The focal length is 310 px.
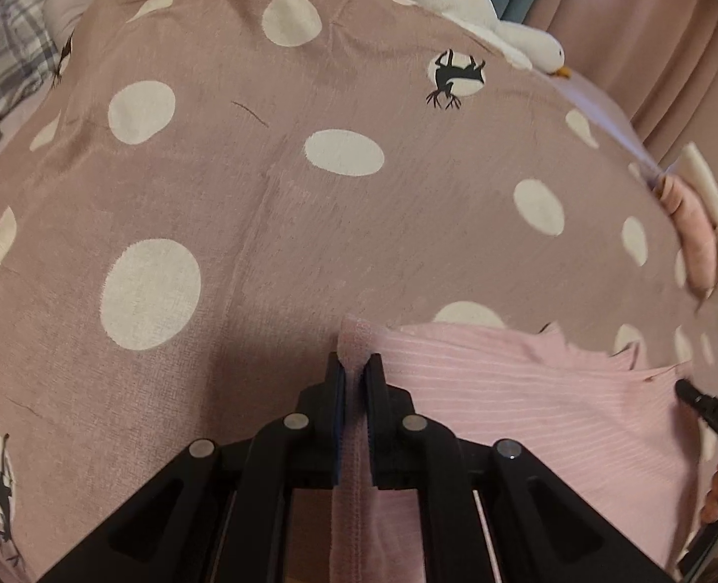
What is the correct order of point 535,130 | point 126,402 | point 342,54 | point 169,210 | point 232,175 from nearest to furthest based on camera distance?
1. point 126,402
2. point 169,210
3. point 232,175
4. point 342,54
5. point 535,130

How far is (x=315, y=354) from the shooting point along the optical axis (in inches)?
5.84

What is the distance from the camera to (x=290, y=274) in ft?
0.55

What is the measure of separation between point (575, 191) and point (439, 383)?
11.47 inches

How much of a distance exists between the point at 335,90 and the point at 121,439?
321mm

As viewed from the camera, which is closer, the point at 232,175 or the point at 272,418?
the point at 272,418

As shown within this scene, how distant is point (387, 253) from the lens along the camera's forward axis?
191 millimetres

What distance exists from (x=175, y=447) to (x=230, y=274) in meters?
0.10

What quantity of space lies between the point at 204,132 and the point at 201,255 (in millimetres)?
124

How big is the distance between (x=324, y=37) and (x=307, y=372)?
31.6 cm

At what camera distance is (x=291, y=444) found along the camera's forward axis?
0.07m

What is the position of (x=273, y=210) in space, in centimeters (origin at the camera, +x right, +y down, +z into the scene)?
(-5.5, -5.2, 18.7)

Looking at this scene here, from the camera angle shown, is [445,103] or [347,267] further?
[445,103]

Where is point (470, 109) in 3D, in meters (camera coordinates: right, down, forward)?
(0.120, -0.194, 0.270)

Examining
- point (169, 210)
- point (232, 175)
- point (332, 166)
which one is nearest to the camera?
point (169, 210)

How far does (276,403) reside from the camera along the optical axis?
0.13m

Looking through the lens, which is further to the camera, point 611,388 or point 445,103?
point 445,103

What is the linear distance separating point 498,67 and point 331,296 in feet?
1.19

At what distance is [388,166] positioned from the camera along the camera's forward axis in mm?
233

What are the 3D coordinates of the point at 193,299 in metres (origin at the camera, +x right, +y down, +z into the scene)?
(-0.088, 0.005, 0.146)

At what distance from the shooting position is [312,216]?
19.1 centimetres

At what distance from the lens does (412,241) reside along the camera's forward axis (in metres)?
0.20

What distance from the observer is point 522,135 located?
0.893 ft
